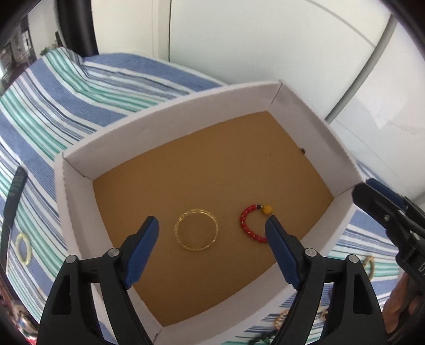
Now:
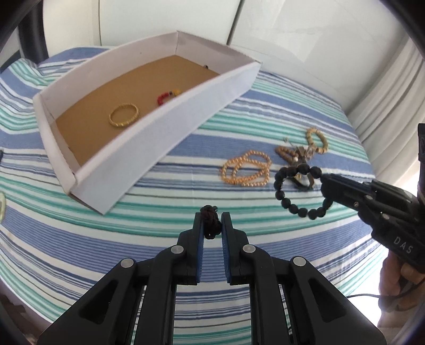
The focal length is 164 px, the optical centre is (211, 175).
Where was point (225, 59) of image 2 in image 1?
[332, 158]
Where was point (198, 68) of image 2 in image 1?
[294, 150]
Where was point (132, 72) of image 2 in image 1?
[209, 134]
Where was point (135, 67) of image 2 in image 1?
[213, 123]
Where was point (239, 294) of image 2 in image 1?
out of view
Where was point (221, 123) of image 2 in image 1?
hidden
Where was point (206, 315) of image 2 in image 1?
out of view
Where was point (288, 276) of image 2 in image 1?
on the gripper
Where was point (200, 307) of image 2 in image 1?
out of view
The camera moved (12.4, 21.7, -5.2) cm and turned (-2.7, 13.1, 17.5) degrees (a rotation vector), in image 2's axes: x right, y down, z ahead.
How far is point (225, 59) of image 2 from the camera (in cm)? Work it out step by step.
Match in image 1: (332, 158)
Lens distortion: too large to triangulate
Depth ≈ 38.6 cm
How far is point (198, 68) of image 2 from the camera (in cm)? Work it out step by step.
Match in image 1: (294, 150)
Lens distortion: too large to triangulate
Depth ≈ 43.5 cm
